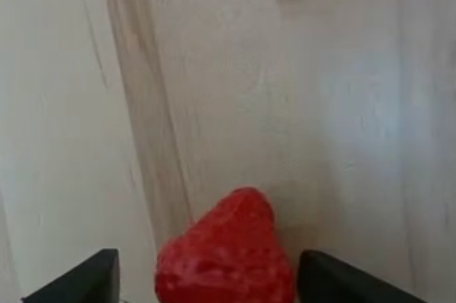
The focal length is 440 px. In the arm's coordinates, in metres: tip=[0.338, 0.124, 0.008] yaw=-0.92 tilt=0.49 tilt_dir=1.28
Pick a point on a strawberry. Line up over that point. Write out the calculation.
Strawberry: at (225, 269)
Spot straight below the gripper: (212, 268)
Offset right in the image ≈ 0.008 m
Offset up in the image ≈ 0.002 m
Image right, in the arm's axes = (cos(yaw), sin(yaw)) = (cos(-0.92), sin(-0.92)) = (0.606, -0.796)
Image up, in the arm's axes = (-sin(yaw), cos(yaw)) = (0.796, 0.606)
Move = offset right * image right + offset up * image up = 0.008 * (0.606, -0.796) + 0.002 * (0.796, 0.606) = (0.006, -0.005) m
Goal = tip + move = (0.338, 0.124) + (0.006, -0.005) = (0.344, 0.119) m
Length of the move = sqrt(0.006^2 + (-0.005)^2) = 0.008 m
Lined up already (within 0.02 m)? 0.008 < 0.02, so yes
